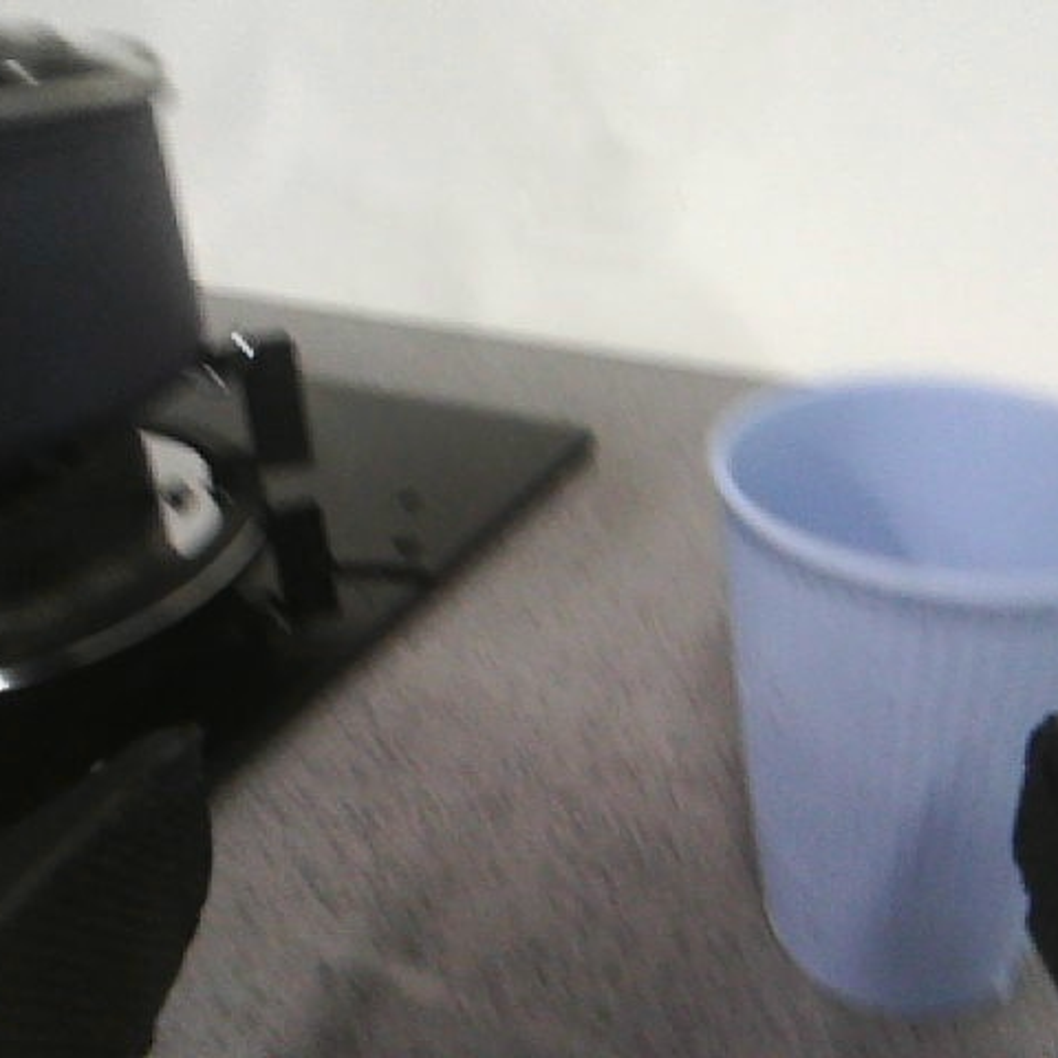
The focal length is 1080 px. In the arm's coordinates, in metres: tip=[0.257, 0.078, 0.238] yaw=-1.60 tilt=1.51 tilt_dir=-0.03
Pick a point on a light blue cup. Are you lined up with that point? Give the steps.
Light blue cup: at (959, 552)
Going straight down, the gripper lands: below the picture
Error right in the picture ≈ 0.074 m
Error up in the picture ≈ 0.122 m
Picture right, in the arm's axes = (cos(yaw), sin(yaw)) = (cos(-1.60), sin(-1.60)) = (-0.029, -1.000)
Picture up, in the arm's axes = (-sin(yaw), cos(yaw)) = (1.000, -0.029)
Move = error right × picture right + error up × picture up = 0.074 × (-0.029, -1.000) + 0.122 × (1.000, -0.029) = (0.120, -0.078) m
Goal = tip + move = (0.257, 0.078) + (0.120, -0.078) = (0.377, 0.000) m
Distance to move = √(0.120² + (-0.078)²) = 0.143 m
Lined up (within 0.02 m)? 0.143 ≥ 0.02, so no
